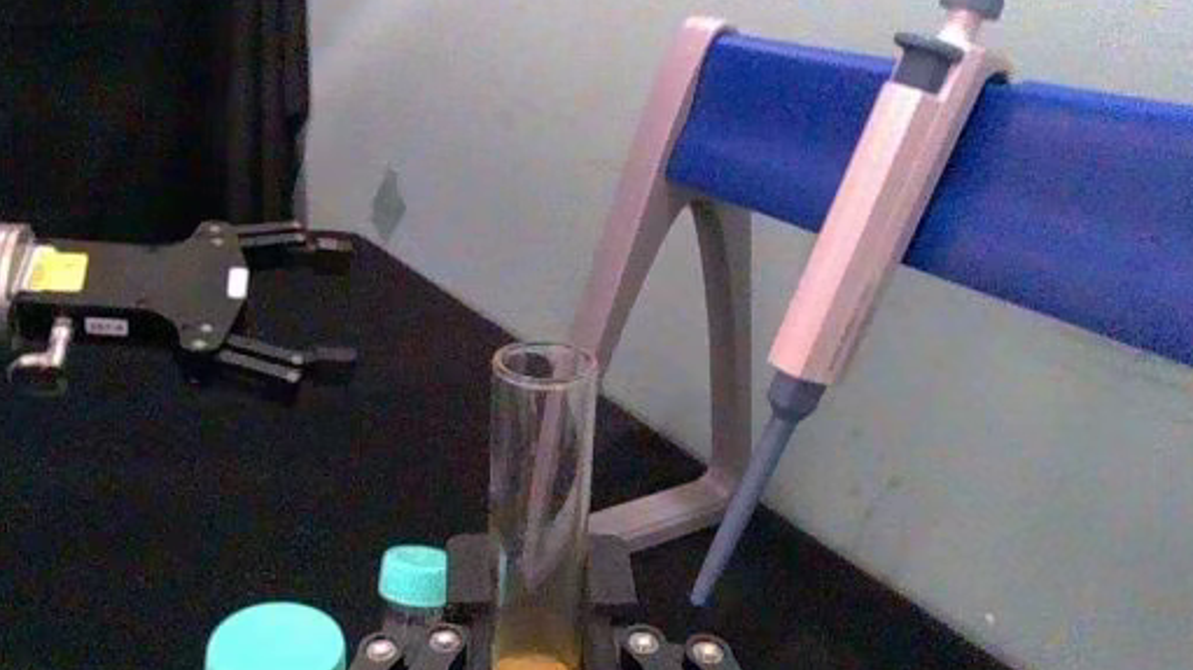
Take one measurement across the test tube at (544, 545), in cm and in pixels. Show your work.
Real size ~ 1.4 cm
Edge pixels: (490, 543), (583, 548)
Size in the image = sqrt((583 - 490)**2 + (548 - 543)**2) = 93 px
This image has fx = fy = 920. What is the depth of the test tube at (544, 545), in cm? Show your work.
Depth = focal length * real size / size in the image = 920 * 1.4 / 93 = 13.8 cm
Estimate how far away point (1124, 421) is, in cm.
37.7
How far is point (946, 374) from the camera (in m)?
0.44
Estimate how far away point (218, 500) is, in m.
0.49
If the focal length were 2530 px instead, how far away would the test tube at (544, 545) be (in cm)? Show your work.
Depth = focal length * real size / size in the image = 2530 * 1.4 / 93 = 38.1 cm
